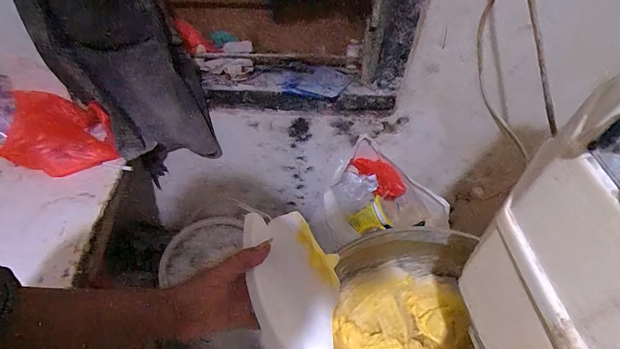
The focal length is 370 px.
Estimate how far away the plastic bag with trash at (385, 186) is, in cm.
87.4
